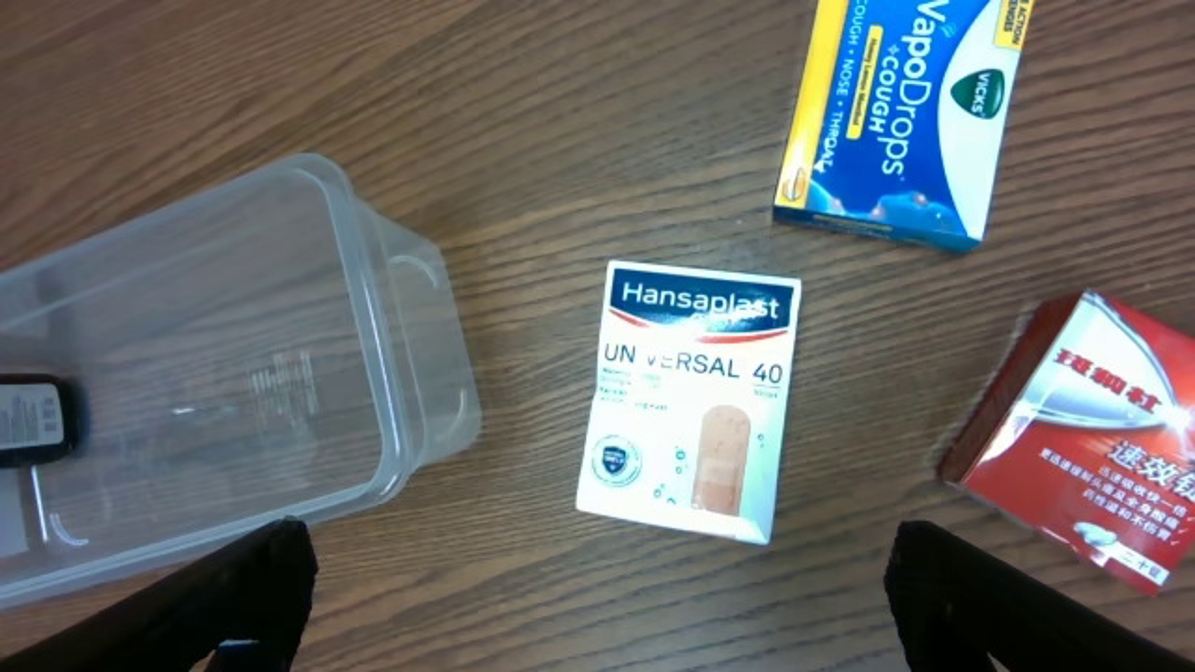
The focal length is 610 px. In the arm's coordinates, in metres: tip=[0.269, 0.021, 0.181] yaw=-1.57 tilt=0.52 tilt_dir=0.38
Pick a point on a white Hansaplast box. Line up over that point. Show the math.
White Hansaplast box: at (691, 400)
Spot straight below the gripper: (673, 439)
Error right in the picture: about 0.007 m
Error up in the picture: about 0.016 m
Picture right, in the arm's axes = (cos(yaw), sin(yaw)) = (cos(-1.57), sin(-1.57)) = (0.001, -1.000)
Picture up, in the arm's axes = (-sin(yaw), cos(yaw)) = (1.000, 0.001)
Move = error right * picture right + error up * picture up = 0.007 * (0.001, -1.000) + 0.016 * (1.000, 0.001) = (0.016, -0.007) m
Goal = tip + move = (0.269, 0.021) + (0.016, -0.007) = (0.285, 0.014) m
Length of the move = sqrt(0.016^2 + (-0.007)^2) = 0.017 m
Lined up to begin with (within 0.02 m)? 0.017 < 0.02, so yes
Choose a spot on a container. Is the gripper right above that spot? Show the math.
Container: at (402, 376)
Spot straight below the gripper: (673, 439)
Error right in the picture: about -0.091 m
Error up in the picture: about 0.026 m
Picture right, in the arm's axes = (cos(yaw), sin(yaw)) = (cos(-1.57), sin(-1.57)) = (0.001, -1.000)
Picture up, in the arm's axes = (-sin(yaw), cos(yaw)) = (1.000, 0.001)
Move = error right * picture right + error up * picture up = -0.091 * (0.001, -1.000) + 0.026 * (1.000, 0.001) = (0.026, 0.091) m
Goal = tip + move = (0.269, 0.021) + (0.026, 0.091) = (0.295, 0.112) m
Length of the move = sqrt(0.026^2 + 0.091^2) = 0.095 m
Lined up (within 0.02 m)? 0.095 >= 0.02, so no
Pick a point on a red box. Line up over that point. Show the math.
Red box: at (1093, 439)
Spot straight below the gripper: (673, 439)
Error right in the picture: about 0.151 m
Error up in the picture: about 0.004 m
Picture right, in the arm's axes = (cos(yaw), sin(yaw)) = (cos(-1.57), sin(-1.57)) = (0.001, -1.000)
Picture up, in the arm's axes = (-sin(yaw), cos(yaw)) = (1.000, 0.001)
Move = error right * picture right + error up * picture up = 0.151 * (0.001, -1.000) + 0.004 * (1.000, 0.001) = (0.004, -0.151) m
Goal = tip + move = (0.269, 0.021) + (0.004, -0.151) = (0.273, -0.130) m
Length of the move = sqrt(0.004^2 + (-0.151)^2) = 0.151 m
Lined up to begin with (within 0.02 m)? 0.151 >= 0.02, so no
